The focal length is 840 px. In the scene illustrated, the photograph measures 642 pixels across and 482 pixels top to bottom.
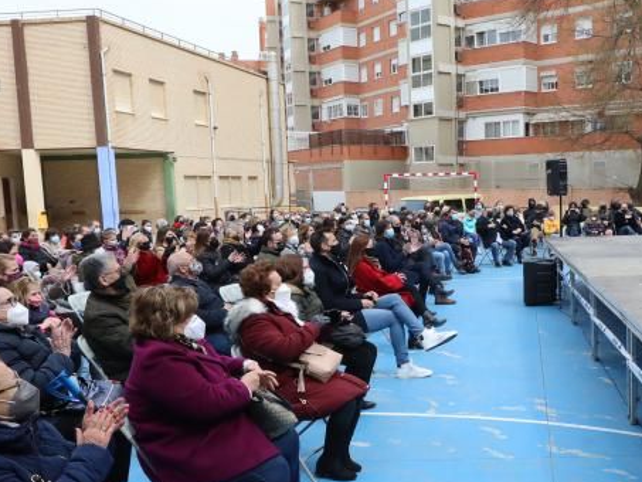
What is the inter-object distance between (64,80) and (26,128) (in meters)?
2.17

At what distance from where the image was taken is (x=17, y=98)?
32.6 m

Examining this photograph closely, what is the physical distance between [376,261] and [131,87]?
26.2 meters

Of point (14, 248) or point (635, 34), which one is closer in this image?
point (14, 248)

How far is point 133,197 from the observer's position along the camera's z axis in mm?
36948

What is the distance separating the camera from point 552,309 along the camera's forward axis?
12.6 metres

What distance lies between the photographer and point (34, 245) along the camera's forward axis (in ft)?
49.7

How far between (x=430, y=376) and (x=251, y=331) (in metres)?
3.52

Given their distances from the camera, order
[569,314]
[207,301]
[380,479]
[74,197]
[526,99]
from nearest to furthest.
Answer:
1. [380,479]
2. [207,301]
3. [569,314]
4. [74,197]
5. [526,99]

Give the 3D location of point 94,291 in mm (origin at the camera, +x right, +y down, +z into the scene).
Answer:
(-1579, 385, 6468)

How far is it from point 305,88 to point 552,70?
2428 centimetres

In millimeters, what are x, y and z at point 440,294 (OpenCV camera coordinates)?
(2003, 883, 13688)

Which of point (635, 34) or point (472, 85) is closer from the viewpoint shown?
point (635, 34)

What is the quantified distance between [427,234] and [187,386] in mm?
13138

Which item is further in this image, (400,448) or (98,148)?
(98,148)

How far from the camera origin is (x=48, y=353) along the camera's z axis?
217 inches

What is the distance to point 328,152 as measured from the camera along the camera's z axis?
50493 millimetres

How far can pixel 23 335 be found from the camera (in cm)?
546

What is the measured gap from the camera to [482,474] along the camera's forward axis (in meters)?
5.13

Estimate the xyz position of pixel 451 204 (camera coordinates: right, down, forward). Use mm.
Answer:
(4243, -1139, 26575)

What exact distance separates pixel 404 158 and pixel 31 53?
2274 cm

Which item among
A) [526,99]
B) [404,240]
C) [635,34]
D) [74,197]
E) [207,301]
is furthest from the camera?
[526,99]

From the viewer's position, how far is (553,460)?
207 inches
